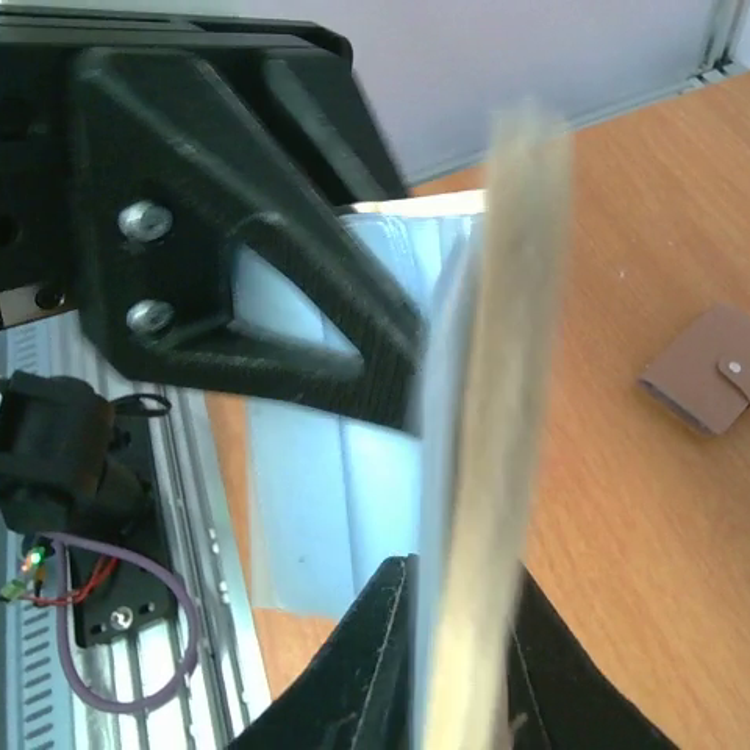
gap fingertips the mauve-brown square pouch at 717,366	442 millimeters
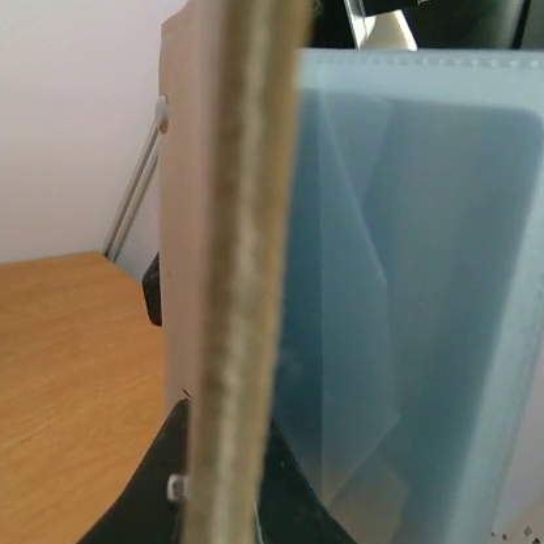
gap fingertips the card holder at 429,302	45 millimeters
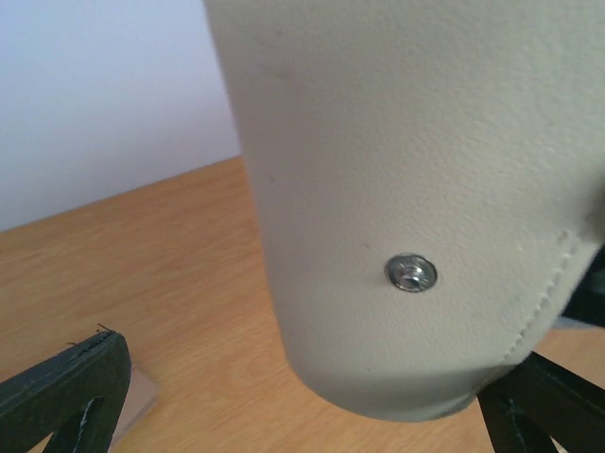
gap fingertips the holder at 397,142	59 millimeters
